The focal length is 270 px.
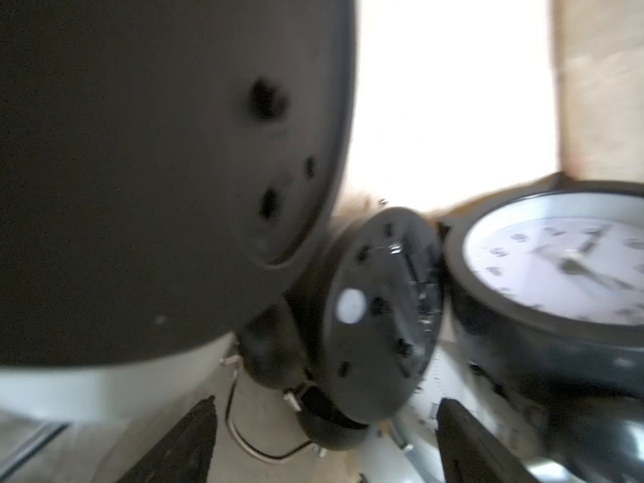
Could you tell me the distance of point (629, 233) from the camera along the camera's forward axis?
0.13m

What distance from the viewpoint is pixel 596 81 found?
0.13 metres

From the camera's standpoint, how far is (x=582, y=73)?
0.13 metres

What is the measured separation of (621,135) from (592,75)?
3.2 centimetres

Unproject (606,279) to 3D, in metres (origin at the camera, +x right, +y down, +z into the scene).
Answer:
(0.118, 0.015, 0.110)

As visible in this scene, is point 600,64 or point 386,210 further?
point 600,64

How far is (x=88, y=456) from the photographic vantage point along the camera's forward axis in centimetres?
8.5

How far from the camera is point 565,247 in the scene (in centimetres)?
13.1

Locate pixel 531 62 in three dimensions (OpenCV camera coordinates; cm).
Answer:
(10.7, -8.4, 13.9)

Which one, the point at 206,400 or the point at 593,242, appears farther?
the point at 593,242

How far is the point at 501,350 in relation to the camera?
0.343 feet

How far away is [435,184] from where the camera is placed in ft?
0.50

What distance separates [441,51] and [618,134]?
0.331ft

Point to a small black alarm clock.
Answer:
(374,309)

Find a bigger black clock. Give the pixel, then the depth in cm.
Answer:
(597, 272), 11.4 cm

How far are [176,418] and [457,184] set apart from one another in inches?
6.75

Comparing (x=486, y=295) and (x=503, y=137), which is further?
(x=503, y=137)

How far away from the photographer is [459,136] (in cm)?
14.5

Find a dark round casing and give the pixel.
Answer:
(139, 166)

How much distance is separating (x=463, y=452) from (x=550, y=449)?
0.160 feet
